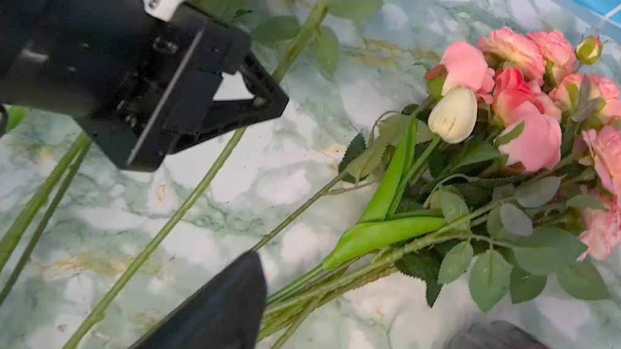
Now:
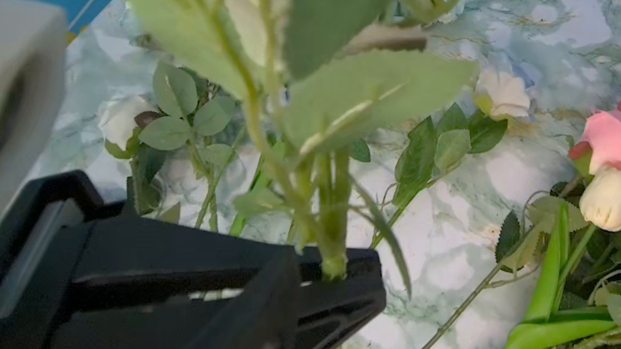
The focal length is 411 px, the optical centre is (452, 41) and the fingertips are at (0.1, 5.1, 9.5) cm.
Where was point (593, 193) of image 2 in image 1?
[442, 106]
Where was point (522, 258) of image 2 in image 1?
[366, 166]
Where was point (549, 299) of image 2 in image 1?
[387, 201]
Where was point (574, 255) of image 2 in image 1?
[416, 164]
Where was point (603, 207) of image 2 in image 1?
[449, 117]
